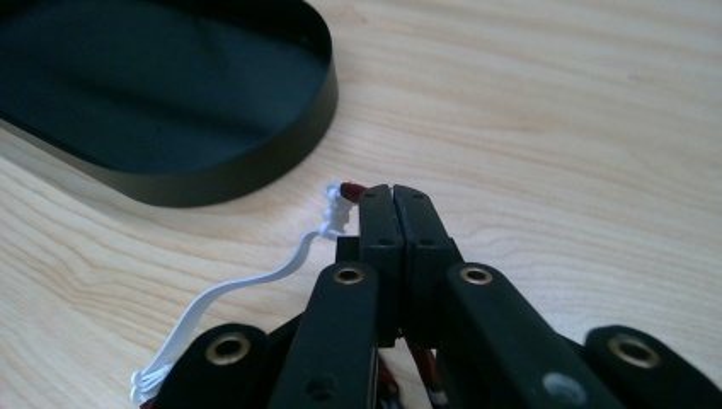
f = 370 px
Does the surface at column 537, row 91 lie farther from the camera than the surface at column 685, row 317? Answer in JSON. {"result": true}
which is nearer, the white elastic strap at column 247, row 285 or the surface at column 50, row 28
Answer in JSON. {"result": "white elastic strap at column 247, row 285"}
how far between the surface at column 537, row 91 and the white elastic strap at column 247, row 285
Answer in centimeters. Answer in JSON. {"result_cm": 19.3}
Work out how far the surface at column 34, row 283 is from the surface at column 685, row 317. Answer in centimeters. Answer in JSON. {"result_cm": 28.3}
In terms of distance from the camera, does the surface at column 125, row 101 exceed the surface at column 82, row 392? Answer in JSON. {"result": true}
